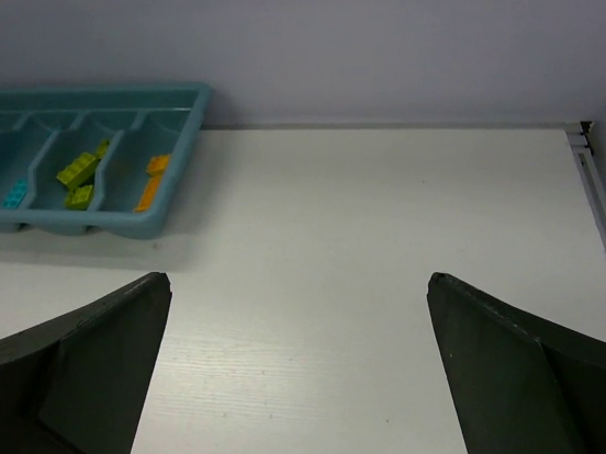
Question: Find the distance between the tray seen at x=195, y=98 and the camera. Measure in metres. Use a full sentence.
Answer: Seen from the camera, the tray seen at x=195, y=98 lies at a depth of 0.725 metres.

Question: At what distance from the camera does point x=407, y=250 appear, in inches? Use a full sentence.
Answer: Point x=407, y=250 is at a depth of 23.1 inches.

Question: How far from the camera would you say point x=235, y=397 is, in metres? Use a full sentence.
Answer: The depth of point x=235, y=397 is 0.498 metres.

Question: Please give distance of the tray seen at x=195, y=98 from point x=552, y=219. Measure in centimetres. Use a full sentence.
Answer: The distance separating the tray seen at x=195, y=98 and point x=552, y=219 is roughly 57.7 centimetres.

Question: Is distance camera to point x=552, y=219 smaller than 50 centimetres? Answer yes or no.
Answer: No.

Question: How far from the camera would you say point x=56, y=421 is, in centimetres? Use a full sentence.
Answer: Along the camera's viewing axis, point x=56, y=421 is 8.3 centimetres out.

